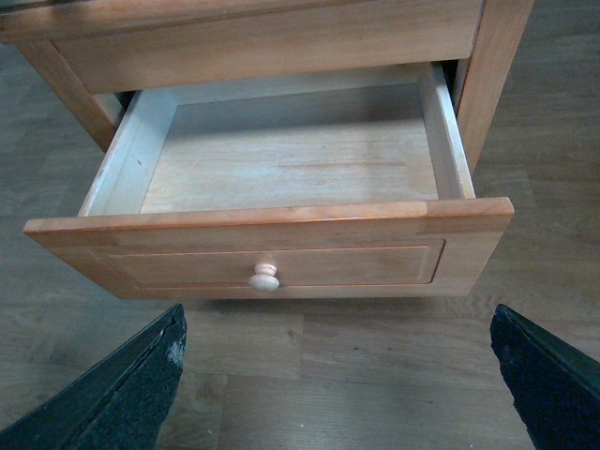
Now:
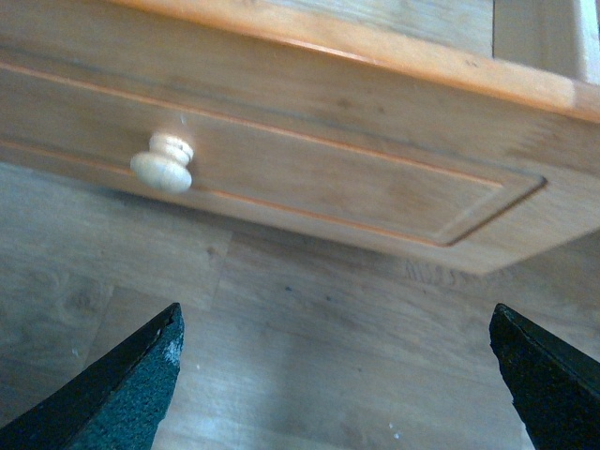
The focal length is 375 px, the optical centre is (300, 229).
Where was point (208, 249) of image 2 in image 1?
[288, 332]
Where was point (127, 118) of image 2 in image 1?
[243, 261]
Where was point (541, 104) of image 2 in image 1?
[414, 216]
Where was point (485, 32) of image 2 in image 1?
[424, 147]
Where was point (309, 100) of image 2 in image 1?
[324, 236]
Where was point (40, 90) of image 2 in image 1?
[204, 259]
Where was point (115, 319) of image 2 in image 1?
[233, 400]
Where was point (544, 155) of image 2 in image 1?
[432, 231]
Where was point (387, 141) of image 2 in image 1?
[364, 242]
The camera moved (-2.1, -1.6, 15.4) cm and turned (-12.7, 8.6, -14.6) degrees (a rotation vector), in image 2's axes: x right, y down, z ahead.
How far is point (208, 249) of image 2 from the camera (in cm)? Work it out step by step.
In image 1: (288, 332)
Lens distortion: small
Without the rotation = (288, 332) rotated by (12.7, -8.6, 14.6) degrees = (218, 235)
Disparity in y = 235 - 249 = -14 px
Pixels from centre = 235 - 229 = 6 px
Depth = (focal length · move down - pixels from centre · move ahead) / disparity = (375 · (-1.6) - 6 · 15.4) / (-14) = (-600 - 92.4) / (-14) = -692.4 / (-14) = 49.5 cm
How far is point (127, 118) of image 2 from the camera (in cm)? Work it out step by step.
In image 1: (243, 261)
Lens distortion: small
Without the rotation = (243, 261) rotated by (12.7, -8.6, 14.6) degrees = (187, 154)
Disparity in x = 187 - 127 = 60 px
Pixels from centre = 187 - 300 = -113 px
Depth = (focal length · move right - pixels from centre · move ahead) / disparity = (375 · (-2.1) - (-113) · 15.4) / 60 = (-787.5 - (-1740.2)) / 60 = 952.7 / 60 = 15.9 cm
